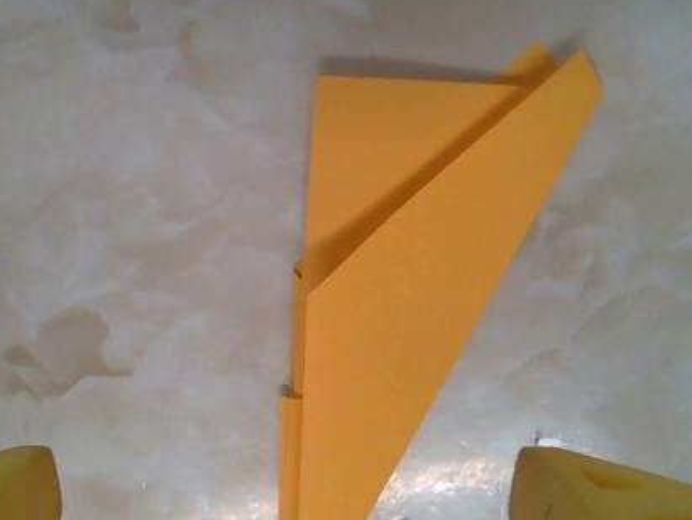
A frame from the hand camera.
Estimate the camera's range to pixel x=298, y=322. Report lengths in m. About 0.204 m.
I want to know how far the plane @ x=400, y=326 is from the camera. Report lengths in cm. About 19.8 cm.
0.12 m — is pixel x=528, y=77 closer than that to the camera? No.
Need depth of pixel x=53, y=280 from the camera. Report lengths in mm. About 212 mm.
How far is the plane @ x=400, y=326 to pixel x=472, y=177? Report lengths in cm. About 4.8 cm.
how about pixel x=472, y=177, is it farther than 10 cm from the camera Yes.
